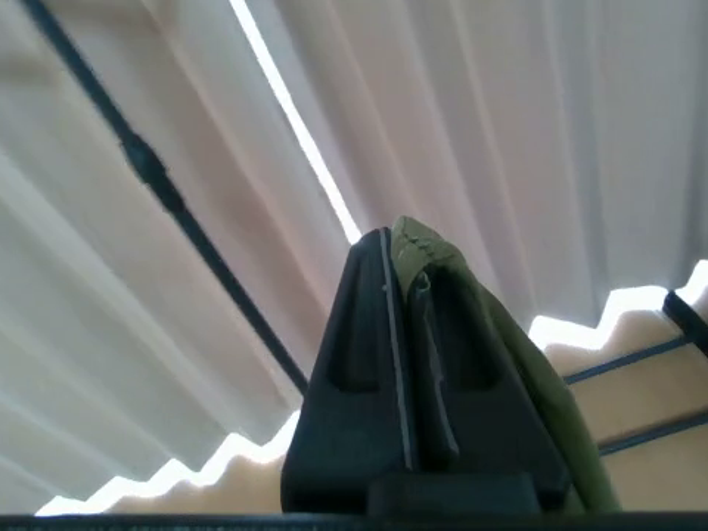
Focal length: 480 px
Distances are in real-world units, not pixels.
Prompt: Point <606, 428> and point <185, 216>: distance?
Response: 0.867 meters

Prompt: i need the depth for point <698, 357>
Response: It's about 0.966 meters away.

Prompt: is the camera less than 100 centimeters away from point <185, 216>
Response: Yes.

